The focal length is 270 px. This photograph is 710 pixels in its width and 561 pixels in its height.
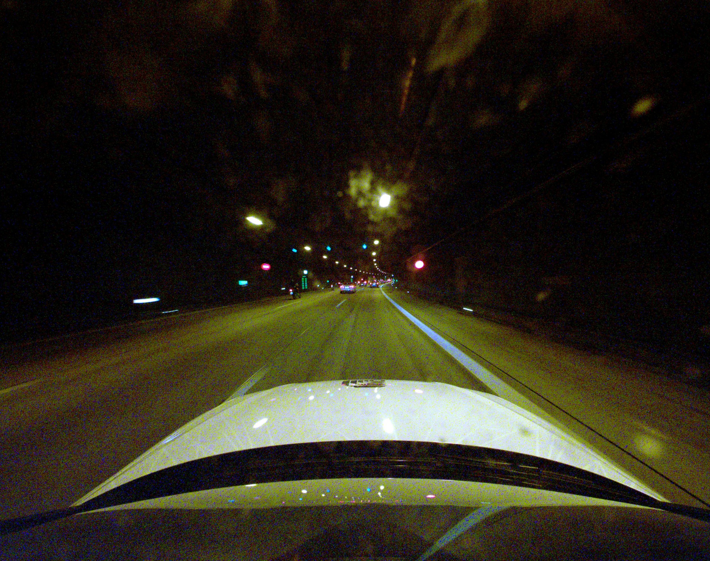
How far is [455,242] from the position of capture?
16.2 metres

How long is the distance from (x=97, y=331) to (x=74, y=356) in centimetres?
371

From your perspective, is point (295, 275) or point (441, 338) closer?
point (441, 338)

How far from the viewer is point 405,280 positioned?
41.8m

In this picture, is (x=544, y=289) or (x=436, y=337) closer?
(x=436, y=337)

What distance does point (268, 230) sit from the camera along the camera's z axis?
67.6 feet

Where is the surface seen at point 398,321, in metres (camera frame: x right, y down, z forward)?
(1.38, 1.53, 9.60)

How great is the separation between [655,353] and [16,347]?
13.7 metres

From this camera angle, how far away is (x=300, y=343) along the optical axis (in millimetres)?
6402

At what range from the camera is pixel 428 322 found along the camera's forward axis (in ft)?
31.3

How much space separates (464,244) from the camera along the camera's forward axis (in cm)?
1466

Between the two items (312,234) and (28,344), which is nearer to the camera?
(28,344)

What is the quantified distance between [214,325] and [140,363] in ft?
14.6

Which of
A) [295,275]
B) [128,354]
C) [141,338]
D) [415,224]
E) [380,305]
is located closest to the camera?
[128,354]

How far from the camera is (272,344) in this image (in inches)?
251

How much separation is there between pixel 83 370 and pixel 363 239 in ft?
69.4

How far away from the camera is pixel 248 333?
7708 millimetres

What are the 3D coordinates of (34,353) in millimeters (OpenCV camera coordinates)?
(-7180, 1618, 5864)

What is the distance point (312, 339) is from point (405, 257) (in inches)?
1173

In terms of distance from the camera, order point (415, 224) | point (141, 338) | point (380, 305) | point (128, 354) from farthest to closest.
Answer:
1. point (415, 224)
2. point (380, 305)
3. point (141, 338)
4. point (128, 354)

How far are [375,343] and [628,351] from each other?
4.90m

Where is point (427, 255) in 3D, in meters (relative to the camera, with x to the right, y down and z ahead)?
(6.11, -2.05, 24.00)

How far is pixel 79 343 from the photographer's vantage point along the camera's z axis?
21.7 feet
